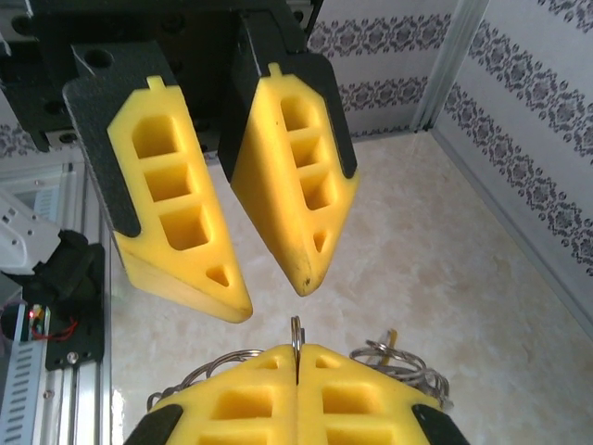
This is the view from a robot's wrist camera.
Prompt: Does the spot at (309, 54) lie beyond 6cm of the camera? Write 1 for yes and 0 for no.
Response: 1

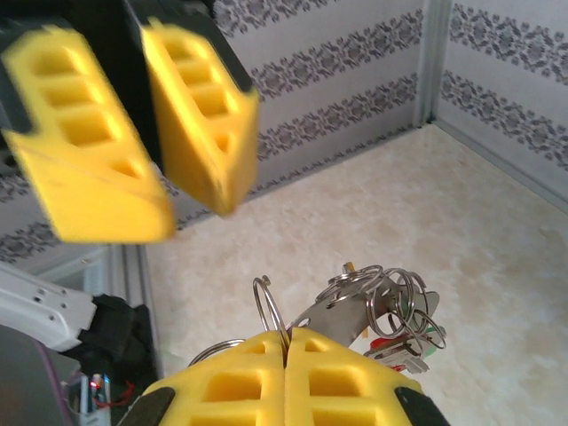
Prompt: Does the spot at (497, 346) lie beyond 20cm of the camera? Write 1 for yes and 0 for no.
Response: 1

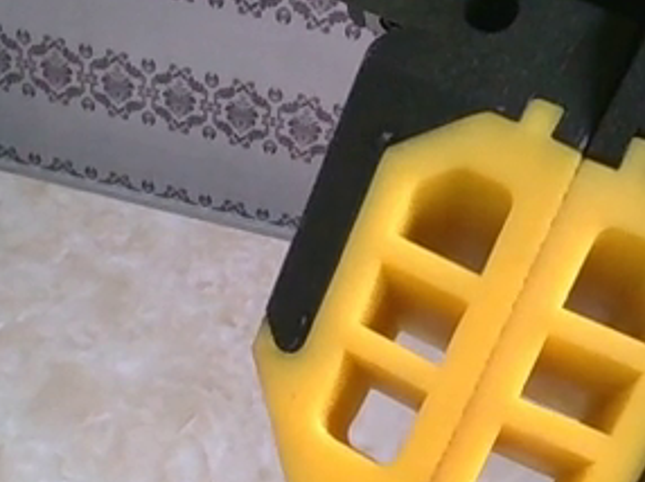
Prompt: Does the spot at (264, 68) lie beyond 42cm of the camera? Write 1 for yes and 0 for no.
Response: 1

